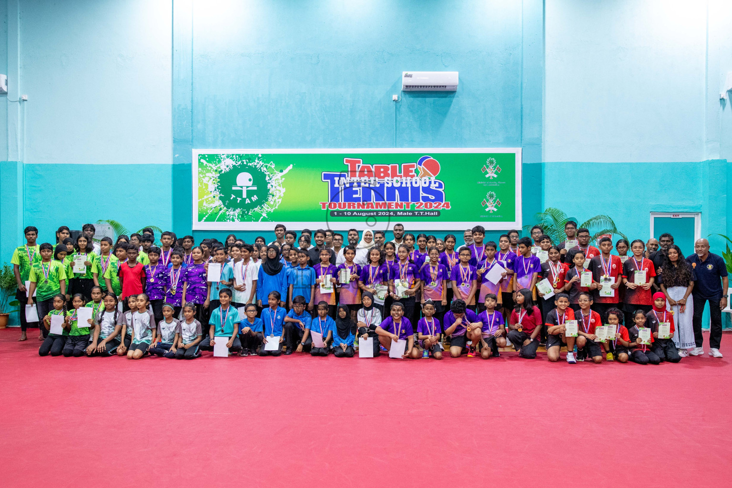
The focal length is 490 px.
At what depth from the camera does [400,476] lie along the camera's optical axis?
10.6ft

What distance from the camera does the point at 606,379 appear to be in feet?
19.0

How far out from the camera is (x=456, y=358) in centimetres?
706

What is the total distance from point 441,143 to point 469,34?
243 centimetres

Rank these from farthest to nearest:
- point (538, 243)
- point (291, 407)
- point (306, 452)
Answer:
point (538, 243), point (291, 407), point (306, 452)

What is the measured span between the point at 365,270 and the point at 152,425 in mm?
4000

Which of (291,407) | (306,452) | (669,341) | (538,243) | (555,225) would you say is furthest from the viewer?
(555,225)

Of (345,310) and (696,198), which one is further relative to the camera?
(696,198)

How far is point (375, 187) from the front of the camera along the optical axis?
10.3 meters

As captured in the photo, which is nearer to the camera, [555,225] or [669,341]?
[669,341]

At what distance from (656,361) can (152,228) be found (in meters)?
9.46

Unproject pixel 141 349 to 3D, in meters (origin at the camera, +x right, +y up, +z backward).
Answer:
(-3.23, -1.52, -6.97)

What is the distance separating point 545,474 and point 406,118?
831cm

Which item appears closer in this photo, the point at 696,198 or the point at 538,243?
the point at 538,243

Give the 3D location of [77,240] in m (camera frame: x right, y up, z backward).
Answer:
(-4.78, 0.06, -8.05)

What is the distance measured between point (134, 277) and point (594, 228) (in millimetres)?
8656

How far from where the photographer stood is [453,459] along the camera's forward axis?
138 inches

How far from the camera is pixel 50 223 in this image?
10555mm

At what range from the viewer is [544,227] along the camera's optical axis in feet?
32.2

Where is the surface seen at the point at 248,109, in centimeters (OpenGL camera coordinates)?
(-254, 291, -1049)

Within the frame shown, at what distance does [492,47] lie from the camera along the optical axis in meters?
10.4

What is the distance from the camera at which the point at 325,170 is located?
1038 cm

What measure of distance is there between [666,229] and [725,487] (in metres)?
9.03
